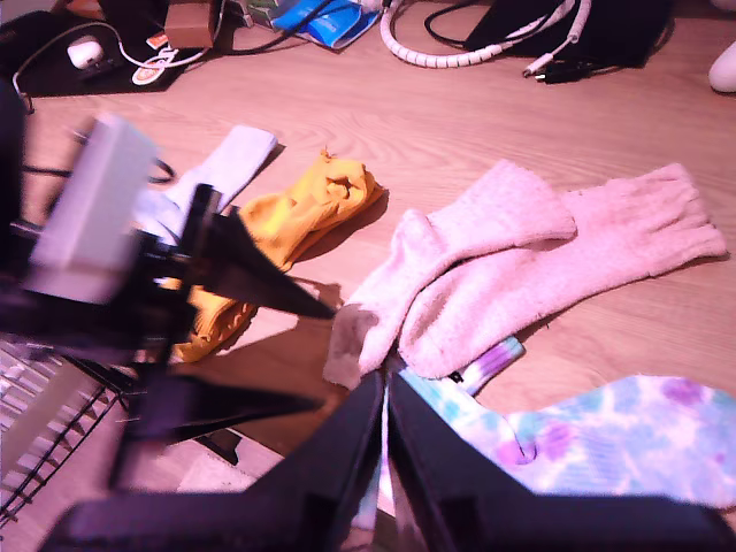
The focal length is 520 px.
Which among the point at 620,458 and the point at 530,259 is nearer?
the point at 620,458

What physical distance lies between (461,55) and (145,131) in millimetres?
374

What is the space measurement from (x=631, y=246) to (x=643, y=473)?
0.156 metres

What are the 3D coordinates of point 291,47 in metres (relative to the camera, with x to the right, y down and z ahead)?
(-0.106, -0.291, 0.657)

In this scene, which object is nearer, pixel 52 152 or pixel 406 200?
pixel 406 200

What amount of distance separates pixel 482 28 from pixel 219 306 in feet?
1.356

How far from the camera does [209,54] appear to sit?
0.698 m

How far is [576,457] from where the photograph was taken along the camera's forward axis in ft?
0.874

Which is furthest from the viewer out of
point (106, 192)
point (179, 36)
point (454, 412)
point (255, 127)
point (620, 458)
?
point (179, 36)

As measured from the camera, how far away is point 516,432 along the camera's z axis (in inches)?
11.41

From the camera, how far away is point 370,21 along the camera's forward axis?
0.640 m

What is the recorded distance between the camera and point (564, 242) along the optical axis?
14.55 inches

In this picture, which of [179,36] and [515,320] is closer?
[515,320]

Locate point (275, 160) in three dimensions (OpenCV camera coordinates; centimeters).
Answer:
(-10.2, -12.0, 52.7)

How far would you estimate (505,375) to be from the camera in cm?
33.3

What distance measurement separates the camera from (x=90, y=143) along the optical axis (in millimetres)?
187

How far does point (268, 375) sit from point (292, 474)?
0.303m

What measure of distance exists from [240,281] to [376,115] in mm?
297

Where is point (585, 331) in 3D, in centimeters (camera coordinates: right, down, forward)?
(13.6, 3.4, 33.7)

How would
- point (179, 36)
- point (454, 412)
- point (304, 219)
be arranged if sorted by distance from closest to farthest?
point (454, 412) → point (304, 219) → point (179, 36)

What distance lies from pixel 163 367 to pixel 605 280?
27.5 centimetres

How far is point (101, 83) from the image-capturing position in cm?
69.5

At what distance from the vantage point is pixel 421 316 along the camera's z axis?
329mm
